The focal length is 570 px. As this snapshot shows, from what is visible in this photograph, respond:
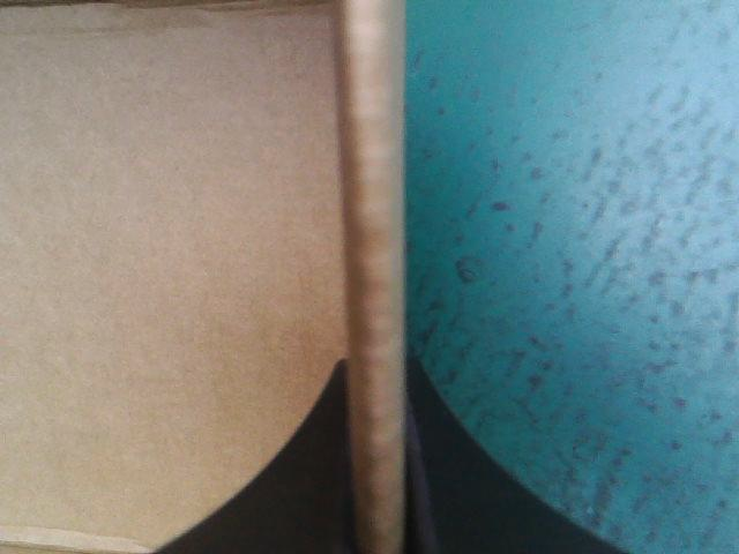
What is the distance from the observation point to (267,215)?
16.4 cm

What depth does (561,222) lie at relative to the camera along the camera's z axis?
188 mm

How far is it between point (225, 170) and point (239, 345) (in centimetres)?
5.3

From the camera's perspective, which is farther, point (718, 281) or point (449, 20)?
point (449, 20)

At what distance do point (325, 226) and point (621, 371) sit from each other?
10.1 centimetres

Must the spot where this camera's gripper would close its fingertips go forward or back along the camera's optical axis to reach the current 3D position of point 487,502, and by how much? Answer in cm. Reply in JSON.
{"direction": "back", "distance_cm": 5.3}

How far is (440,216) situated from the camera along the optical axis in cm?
20.4

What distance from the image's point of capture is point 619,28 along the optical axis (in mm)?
187

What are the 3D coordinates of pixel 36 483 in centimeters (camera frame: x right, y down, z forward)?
(-11.5, 8.1, 19.9)

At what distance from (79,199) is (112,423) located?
74 millimetres

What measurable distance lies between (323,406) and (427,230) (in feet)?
0.386

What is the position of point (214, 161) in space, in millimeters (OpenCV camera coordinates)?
(-44, -25, 162)

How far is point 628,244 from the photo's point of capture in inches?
7.06

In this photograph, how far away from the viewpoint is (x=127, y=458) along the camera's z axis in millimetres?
190

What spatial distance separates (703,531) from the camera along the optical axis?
163 millimetres

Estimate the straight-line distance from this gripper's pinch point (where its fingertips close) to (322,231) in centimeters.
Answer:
5.7

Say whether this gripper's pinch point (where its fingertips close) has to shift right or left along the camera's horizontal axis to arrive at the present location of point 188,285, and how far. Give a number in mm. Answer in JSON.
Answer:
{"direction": "left", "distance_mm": 55}

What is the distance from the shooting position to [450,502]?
0.228ft

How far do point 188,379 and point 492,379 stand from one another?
9.8 cm

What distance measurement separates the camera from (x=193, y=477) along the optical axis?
0.188m

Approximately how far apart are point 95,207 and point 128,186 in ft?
0.042

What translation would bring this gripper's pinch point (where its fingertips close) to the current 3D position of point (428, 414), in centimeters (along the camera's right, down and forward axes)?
(0.9, -0.5, -2.9)

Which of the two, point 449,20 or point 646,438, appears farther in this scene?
point 449,20

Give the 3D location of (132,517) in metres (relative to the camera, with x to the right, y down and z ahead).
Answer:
(-0.080, 0.091, 0.196)
